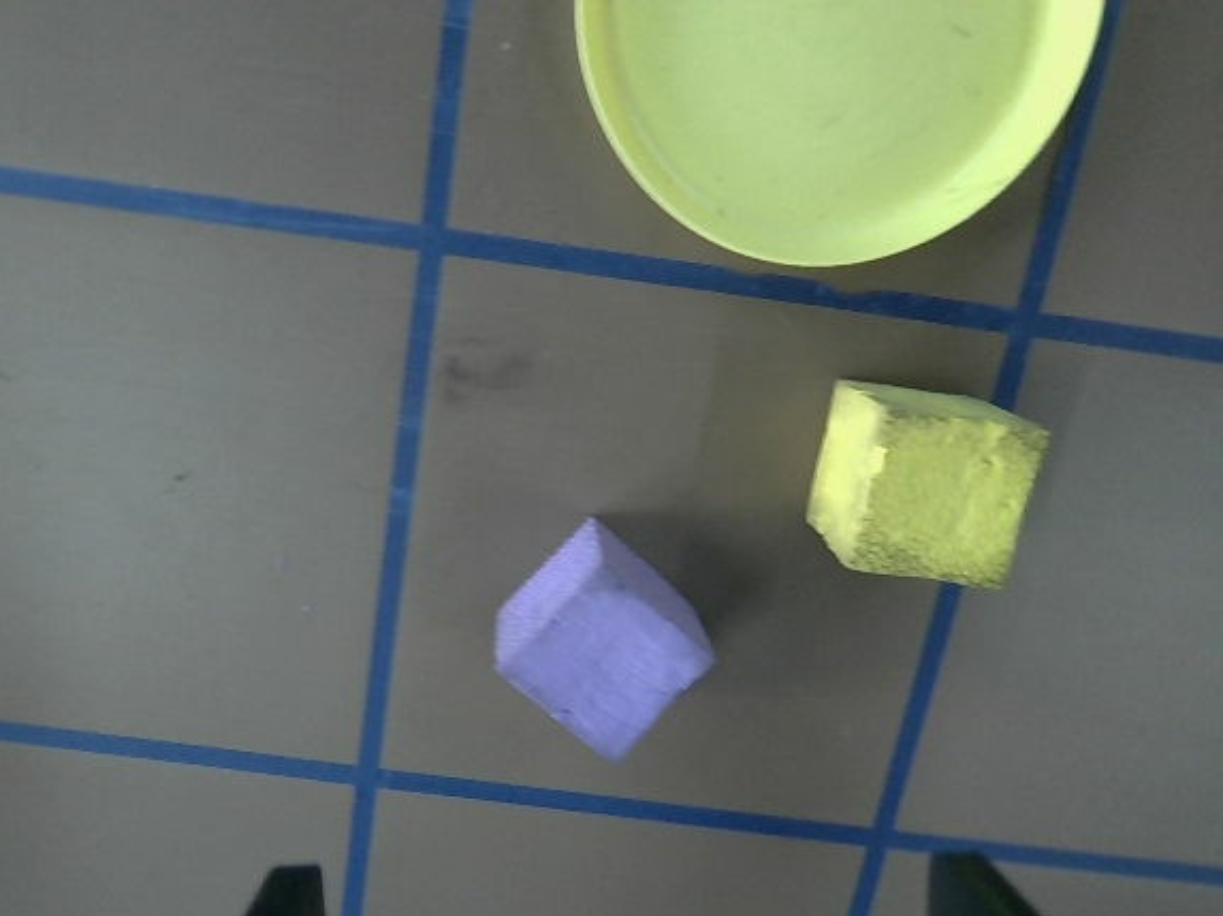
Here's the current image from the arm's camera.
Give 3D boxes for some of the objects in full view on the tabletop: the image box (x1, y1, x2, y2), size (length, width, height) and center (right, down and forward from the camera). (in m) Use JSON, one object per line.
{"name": "yellow cube", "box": [807, 380, 1048, 587], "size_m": [0.063, 0.061, 0.065], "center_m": [0.114, 0.006, 0.385]}
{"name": "purple cube", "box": [495, 519, 715, 760], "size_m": [0.065, 0.063, 0.061], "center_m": [-0.004, 0.067, 0.396]}

